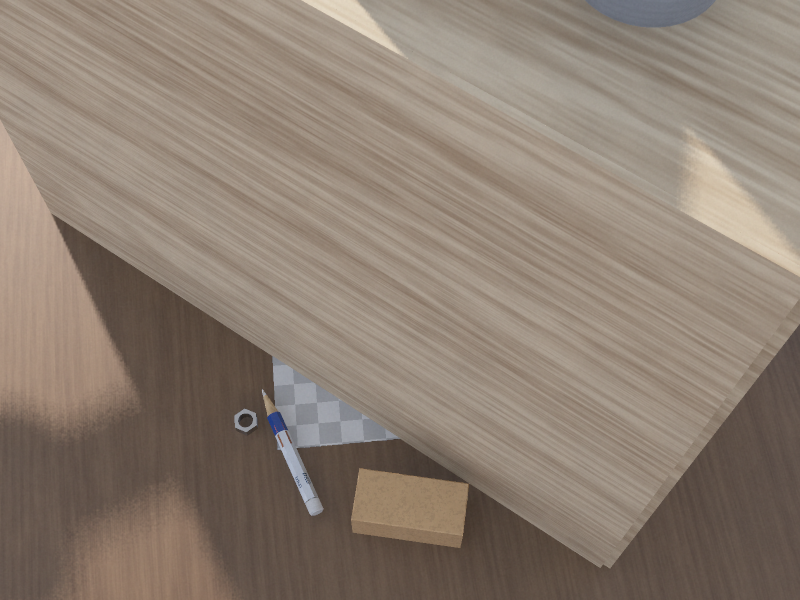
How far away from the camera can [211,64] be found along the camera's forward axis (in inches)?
21.91

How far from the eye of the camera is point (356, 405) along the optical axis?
87.0 centimetres

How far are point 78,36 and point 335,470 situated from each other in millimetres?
375

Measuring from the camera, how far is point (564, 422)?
65.2cm

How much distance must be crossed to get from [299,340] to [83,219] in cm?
21.3

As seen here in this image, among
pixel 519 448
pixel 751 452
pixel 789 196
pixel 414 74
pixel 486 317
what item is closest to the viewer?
pixel 789 196

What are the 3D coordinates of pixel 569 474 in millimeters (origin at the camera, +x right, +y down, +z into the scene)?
(103, 106, 715)

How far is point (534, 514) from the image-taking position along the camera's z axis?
0.823 metres

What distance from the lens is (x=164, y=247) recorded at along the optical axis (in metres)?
0.839

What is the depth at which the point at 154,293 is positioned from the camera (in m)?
0.920

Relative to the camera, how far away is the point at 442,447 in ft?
2.709

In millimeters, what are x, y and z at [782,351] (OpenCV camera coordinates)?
(293, 39, 902)

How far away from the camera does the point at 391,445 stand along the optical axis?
2.851 feet

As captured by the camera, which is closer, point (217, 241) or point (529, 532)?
point (217, 241)

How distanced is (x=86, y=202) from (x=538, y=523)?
40.3cm

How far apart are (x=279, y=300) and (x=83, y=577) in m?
0.246

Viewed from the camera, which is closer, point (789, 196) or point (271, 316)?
point (789, 196)
